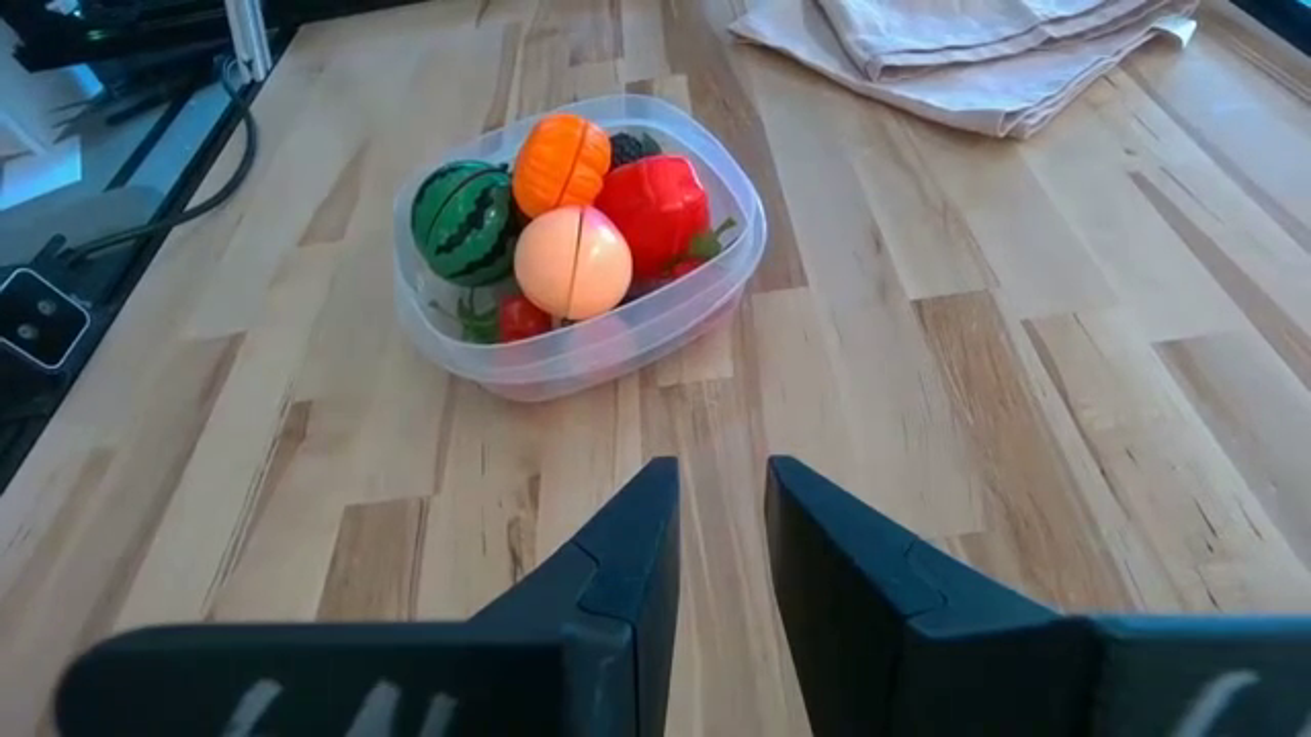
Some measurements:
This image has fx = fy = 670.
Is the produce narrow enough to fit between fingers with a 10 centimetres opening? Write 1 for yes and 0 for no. 1
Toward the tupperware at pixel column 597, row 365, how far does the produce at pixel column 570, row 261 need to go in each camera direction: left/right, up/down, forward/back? Right by 1.0 centimetres, then down by 4.1 centimetres, then forward by 0.2 centimetres.
